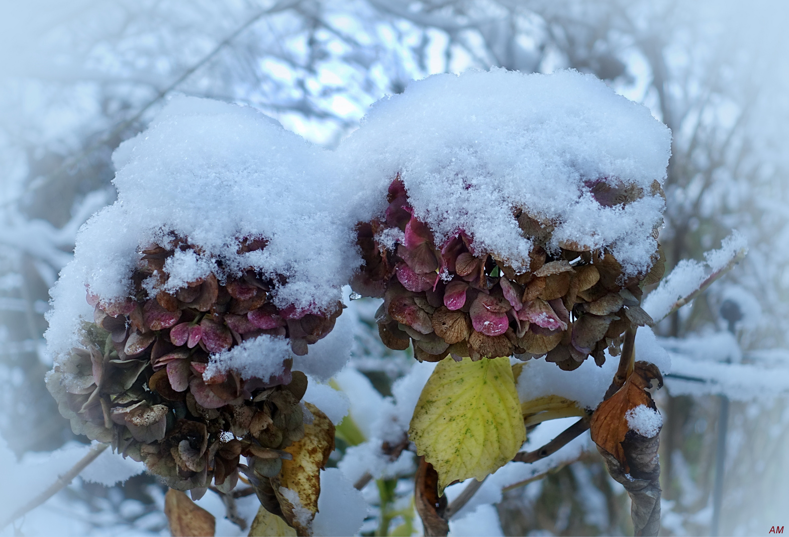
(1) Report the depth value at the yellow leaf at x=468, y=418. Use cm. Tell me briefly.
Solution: 30.8 cm, roughly.
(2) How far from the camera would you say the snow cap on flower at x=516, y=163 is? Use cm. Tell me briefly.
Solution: Roughly 25.9 cm.
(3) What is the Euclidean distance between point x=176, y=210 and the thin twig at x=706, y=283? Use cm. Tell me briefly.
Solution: 29.3 cm
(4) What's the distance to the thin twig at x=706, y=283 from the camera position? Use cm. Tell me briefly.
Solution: Maybe 34.9 cm.
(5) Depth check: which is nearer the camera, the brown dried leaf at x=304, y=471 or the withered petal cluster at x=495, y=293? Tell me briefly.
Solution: That's the withered petal cluster.
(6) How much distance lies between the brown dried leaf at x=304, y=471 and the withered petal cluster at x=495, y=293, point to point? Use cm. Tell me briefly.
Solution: My estimate is 13.3 cm.
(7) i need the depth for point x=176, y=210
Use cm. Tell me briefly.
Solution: Roughly 26.3 cm.
